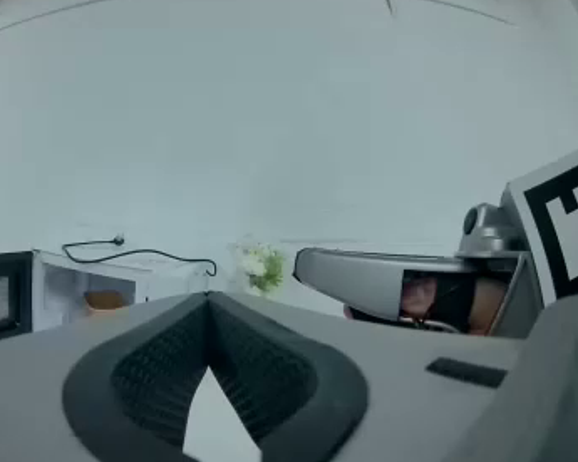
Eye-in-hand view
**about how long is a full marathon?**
about 42 kilometres

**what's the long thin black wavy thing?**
it's a power cord with a plug on the end.

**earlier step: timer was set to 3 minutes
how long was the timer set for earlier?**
3 minutes

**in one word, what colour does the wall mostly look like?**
white

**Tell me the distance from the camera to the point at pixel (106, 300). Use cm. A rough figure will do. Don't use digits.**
Seventy-two centimetres.

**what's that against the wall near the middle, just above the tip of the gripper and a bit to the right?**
it's a bunch of white flowers with green leaves.

